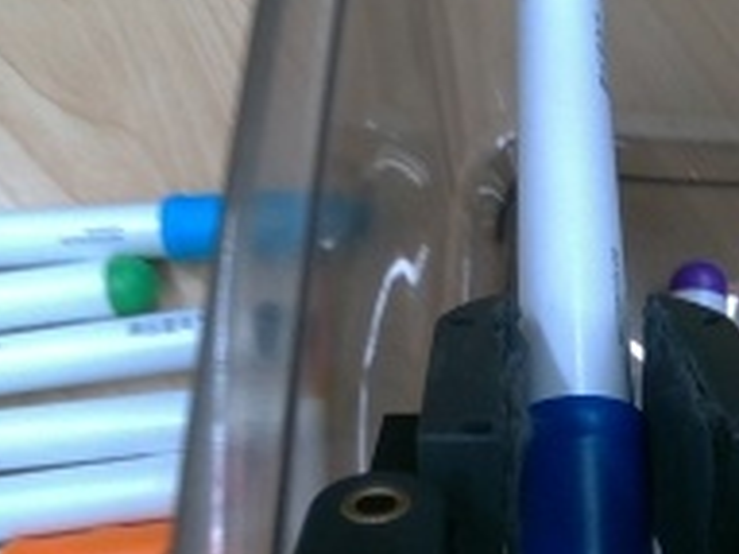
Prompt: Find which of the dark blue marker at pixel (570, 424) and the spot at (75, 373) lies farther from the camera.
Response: spot at (75, 373)

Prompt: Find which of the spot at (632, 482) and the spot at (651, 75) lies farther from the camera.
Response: spot at (651, 75)

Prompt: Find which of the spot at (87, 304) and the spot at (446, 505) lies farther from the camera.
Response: spot at (87, 304)

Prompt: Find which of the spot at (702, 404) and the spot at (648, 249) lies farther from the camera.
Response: spot at (648, 249)

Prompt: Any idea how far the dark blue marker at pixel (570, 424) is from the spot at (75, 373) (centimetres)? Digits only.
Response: 15.3

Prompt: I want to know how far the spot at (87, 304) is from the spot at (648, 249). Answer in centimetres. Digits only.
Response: 14.3

